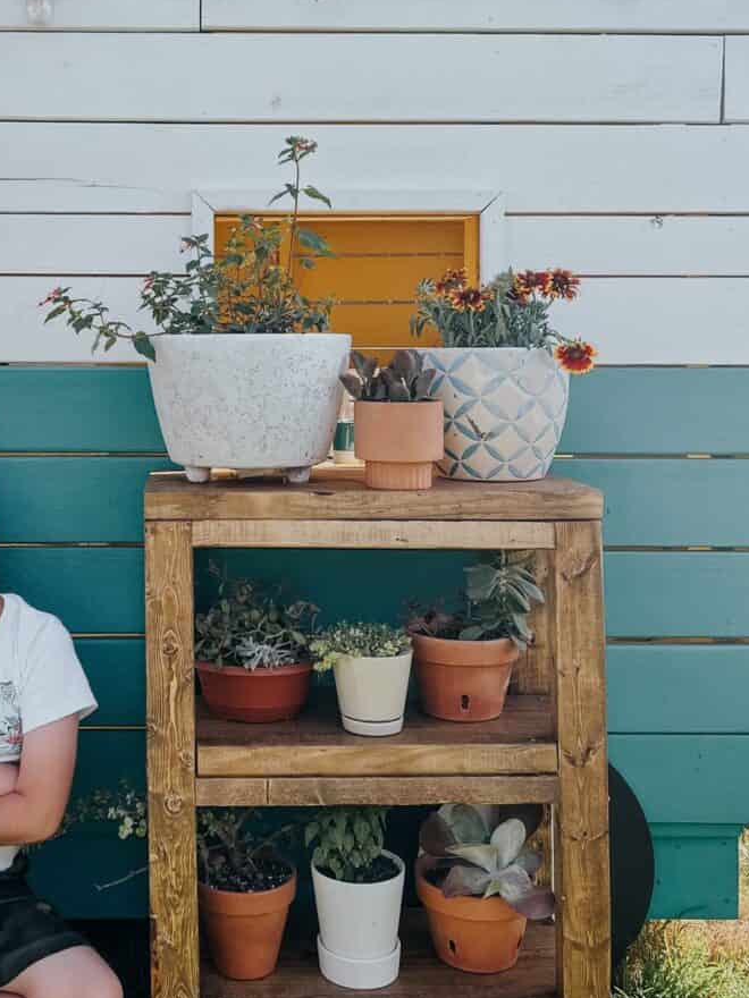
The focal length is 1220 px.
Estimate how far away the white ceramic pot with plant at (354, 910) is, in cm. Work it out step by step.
Edges: (349, 807), (369, 992)
Physical size: about 32.7 cm
Size in pixels = sqrt((369 - 349)^2 + (992 - 807)^2) = 186 px
Depth = focal length * physical size / size in pixels = 1220 * 32.7 / 186 = 214.5 cm
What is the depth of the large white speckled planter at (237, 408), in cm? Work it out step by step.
Edges: (152, 396), (342, 396)
Physical size: about 32.6 cm
Size in pixels = 342 - 152 = 190 px
Depth = focal length * physical size / size in pixels = 1220 * 32.6 / 190 = 209.3 cm
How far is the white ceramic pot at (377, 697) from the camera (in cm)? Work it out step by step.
Edges: (372, 656), (372, 738)
Physical size: about 14.1 cm
Size in pixels = 738 - 656 = 82 px
Depth = focal length * physical size / size in pixels = 1220 * 14.1 / 82 = 209.8 cm
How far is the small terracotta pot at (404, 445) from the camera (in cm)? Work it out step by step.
Edges: (397, 402), (397, 491)
Physical size: about 15.0 cm
Size in pixels = 491 - 402 = 89 px
Depth = focal length * physical size / size in pixels = 1220 * 15.0 / 89 = 205.6 cm
